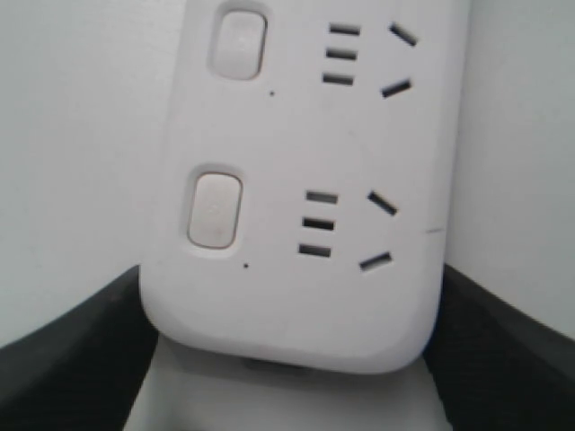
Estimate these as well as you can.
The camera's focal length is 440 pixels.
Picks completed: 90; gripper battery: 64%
**Question:** Is pixel column 430, row 226 in front of pixel column 517, row 78, as seen from the camera? Reply YES or NO.
**Answer:** YES

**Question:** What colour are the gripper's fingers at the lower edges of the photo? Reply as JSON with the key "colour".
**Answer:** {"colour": "black"}

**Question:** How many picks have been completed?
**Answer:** 90 picks have been completed.

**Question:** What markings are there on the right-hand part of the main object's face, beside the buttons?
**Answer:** groups of dark socket slots

**Question:** Give me the depth of the power strip located at column 306, row 297. Report lengths in centimeters.
**Answer:** 9.6 cm

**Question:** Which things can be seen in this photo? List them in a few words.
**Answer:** power strip, gripper fingers, pale surface

**Question:** The power strip located at column 306, row 297 and pixel column 200, row 324: distance (centimeters)?
**Answer:** 2.4 cm

**Question:** What distance separates pixel column 200, row 324 from the camera (centimeters)?
**Answer:** 9.7 cm

